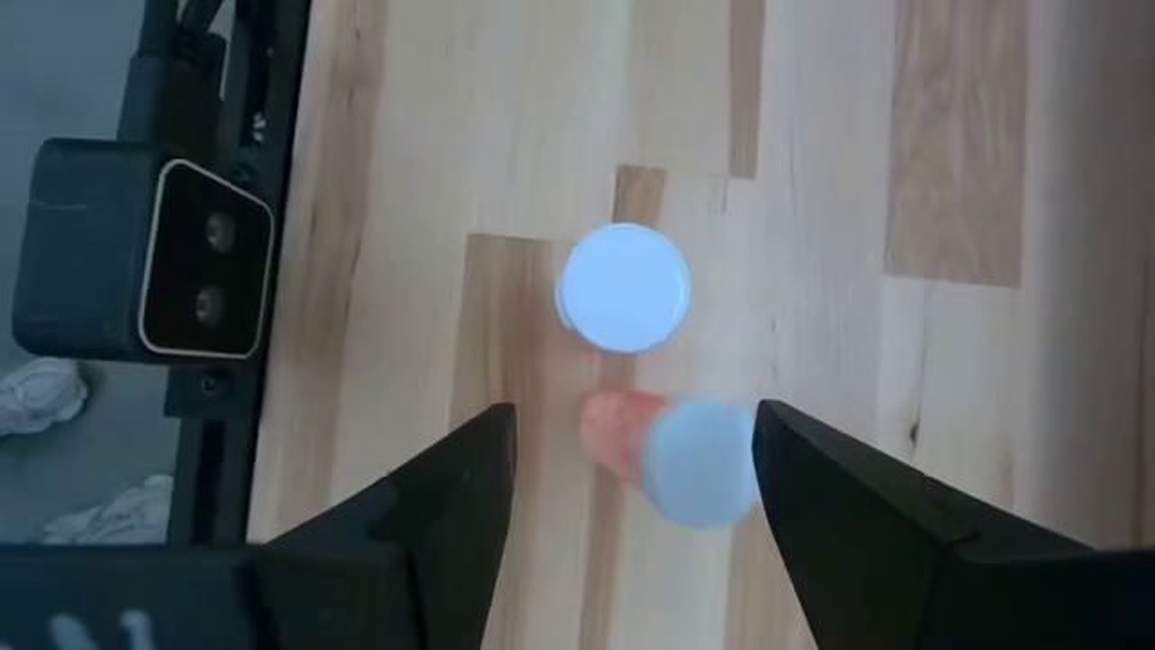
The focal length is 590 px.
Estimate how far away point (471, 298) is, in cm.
17.3
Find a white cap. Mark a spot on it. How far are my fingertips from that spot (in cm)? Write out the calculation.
Where the fingertips would meet: at (638, 427), depth: about 10.9 cm
White cap: at (623, 282), depth: about 11.7 cm
Forward = object depth - fingertip depth = 11.7 - 10.9 = 0.8 cm
Right of the fingertips: about -0.2 cm
Down from the fingertips: about -2.7 cm
Straight-line distance = sqrt(forward^2 + right^2 + down^2) = sqrt(0.8^2 + (-0.2)^2 + (-2.7)^2) = 2.8 cm
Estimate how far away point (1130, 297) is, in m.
0.188
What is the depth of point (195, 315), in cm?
13.1
